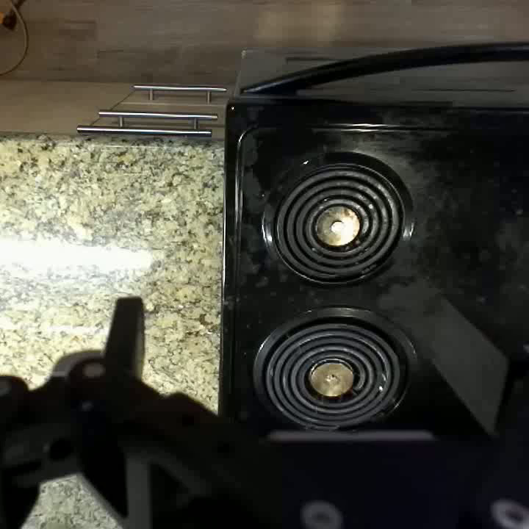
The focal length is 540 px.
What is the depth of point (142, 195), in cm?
75.5
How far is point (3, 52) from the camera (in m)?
1.530
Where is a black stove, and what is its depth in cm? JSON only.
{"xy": [427, 193], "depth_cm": 67.3}
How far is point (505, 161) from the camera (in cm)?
64.5
